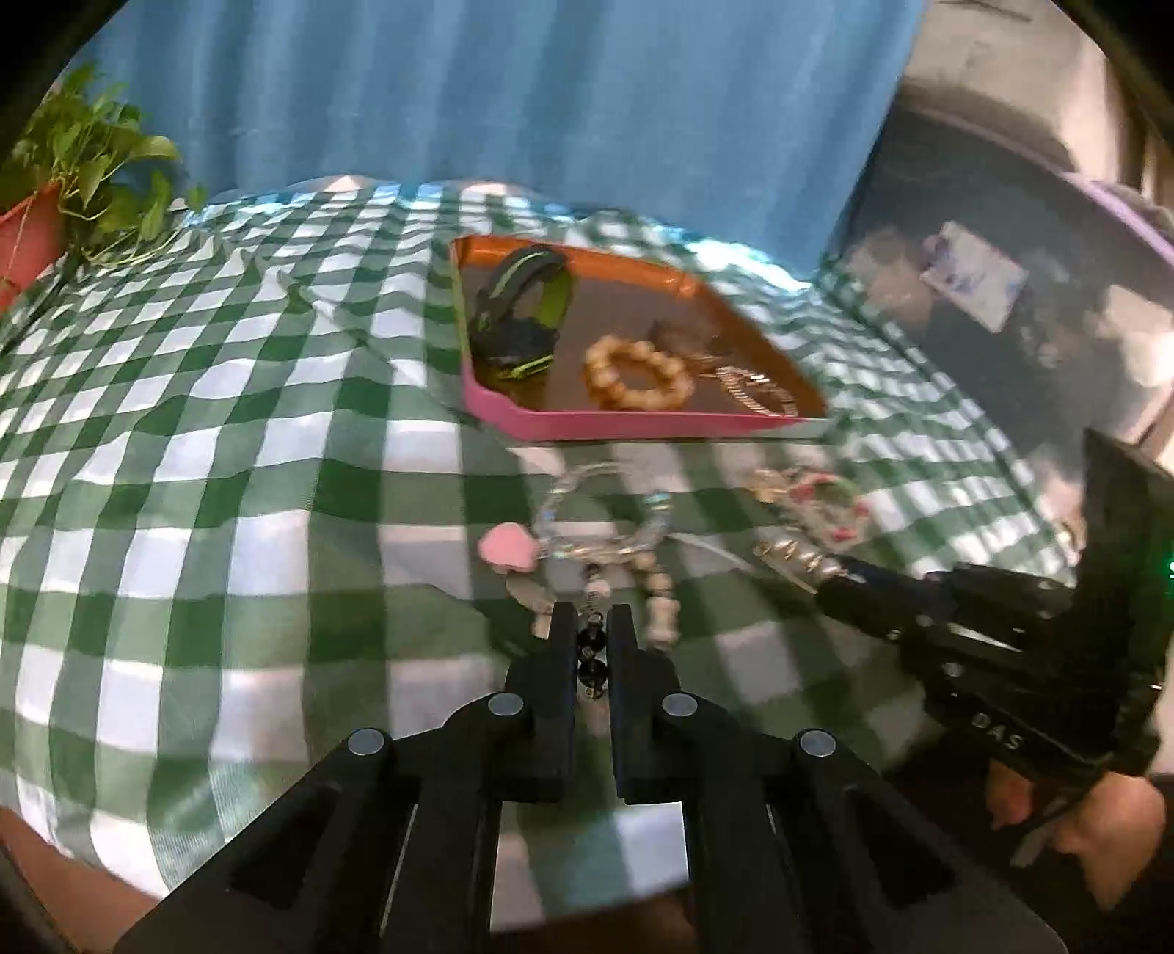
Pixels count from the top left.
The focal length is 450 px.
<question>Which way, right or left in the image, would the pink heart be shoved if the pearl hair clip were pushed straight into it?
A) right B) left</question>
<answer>B</answer>
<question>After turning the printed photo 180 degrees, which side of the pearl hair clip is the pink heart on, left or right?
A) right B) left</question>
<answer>A</answer>
